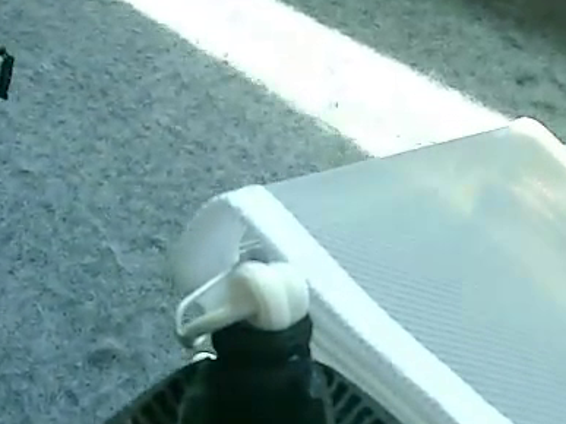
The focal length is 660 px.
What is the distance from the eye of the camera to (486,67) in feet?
1.23

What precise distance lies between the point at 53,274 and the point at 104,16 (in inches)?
6.96

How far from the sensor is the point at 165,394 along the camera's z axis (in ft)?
0.36

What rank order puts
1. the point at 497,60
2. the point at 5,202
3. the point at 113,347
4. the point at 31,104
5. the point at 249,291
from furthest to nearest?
the point at 497,60 > the point at 31,104 > the point at 5,202 > the point at 113,347 > the point at 249,291

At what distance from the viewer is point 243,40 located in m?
0.38

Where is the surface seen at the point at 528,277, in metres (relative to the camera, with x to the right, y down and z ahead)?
(0.105, 0.028, 0.281)

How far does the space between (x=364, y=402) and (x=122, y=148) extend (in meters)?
0.24

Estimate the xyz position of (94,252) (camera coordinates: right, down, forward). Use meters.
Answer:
(-0.080, 0.017, 0.280)

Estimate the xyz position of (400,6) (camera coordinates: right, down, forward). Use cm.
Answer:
(7.1, -12.4, 40.7)

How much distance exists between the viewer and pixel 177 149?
323 mm

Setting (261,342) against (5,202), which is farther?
(5,202)

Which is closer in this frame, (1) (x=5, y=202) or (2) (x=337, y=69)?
(1) (x=5, y=202)

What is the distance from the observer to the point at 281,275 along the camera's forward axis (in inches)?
4.51

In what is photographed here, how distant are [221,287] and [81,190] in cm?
20.2

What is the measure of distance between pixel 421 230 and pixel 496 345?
0.06 metres

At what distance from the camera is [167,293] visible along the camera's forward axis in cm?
26.8

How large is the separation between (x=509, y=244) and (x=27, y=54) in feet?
0.87

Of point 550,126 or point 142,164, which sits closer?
point 142,164

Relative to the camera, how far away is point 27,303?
0.865 ft

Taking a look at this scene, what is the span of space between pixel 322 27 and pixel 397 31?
0.04 m

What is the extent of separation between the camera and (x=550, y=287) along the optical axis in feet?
0.91

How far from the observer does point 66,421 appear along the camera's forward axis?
0.23 meters

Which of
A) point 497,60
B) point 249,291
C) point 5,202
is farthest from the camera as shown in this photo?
point 497,60
